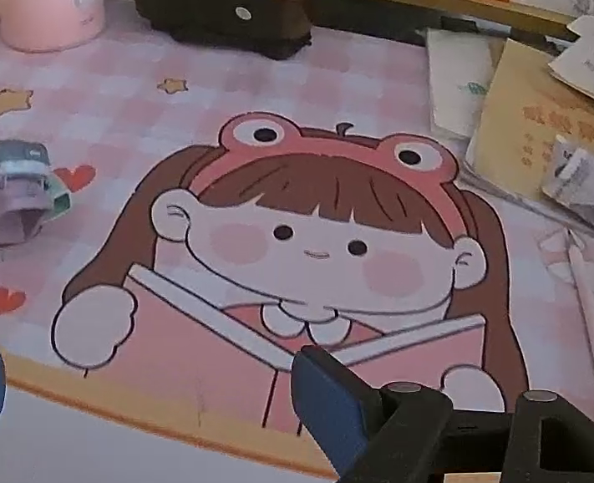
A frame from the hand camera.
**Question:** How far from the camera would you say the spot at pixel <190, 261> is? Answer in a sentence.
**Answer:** The spot at pixel <190, 261> lies at roughly 28.4cm from the camera.

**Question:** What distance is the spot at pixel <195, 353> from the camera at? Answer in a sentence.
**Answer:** The camera is separated from the spot at pixel <195, 353> by 24.7cm.

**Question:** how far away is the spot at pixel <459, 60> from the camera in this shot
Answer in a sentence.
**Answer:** The spot at pixel <459, 60> is at a depth of 44.5cm.

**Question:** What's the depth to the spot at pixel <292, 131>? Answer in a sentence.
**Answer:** Seen from the camera, the spot at pixel <292, 131> lies at a depth of 36.7cm.

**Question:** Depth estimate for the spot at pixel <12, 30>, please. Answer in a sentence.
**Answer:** The spot at pixel <12, 30> appears at a camera distance of 40.9cm.

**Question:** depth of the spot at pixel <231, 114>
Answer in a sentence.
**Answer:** From the viewpoint of this photo, the spot at pixel <231, 114> is 37.4cm away.

